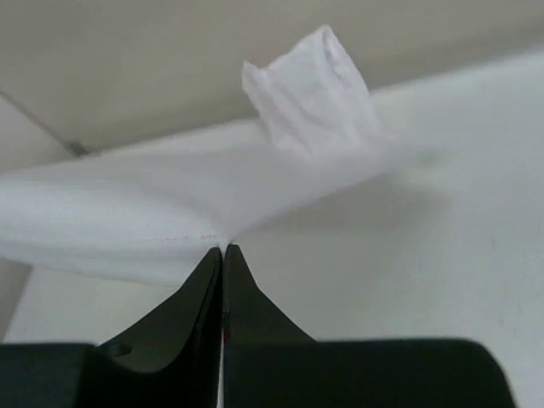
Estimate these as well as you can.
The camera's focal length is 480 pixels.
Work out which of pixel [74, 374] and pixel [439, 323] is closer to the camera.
pixel [74, 374]
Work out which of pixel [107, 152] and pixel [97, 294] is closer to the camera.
pixel [97, 294]
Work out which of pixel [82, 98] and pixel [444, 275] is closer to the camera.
pixel [444, 275]
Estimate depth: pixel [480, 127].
59.9 centimetres
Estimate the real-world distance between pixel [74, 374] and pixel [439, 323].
51.7 centimetres
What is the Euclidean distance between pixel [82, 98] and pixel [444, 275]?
66.4 centimetres
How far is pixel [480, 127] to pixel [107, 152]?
70.2 centimetres
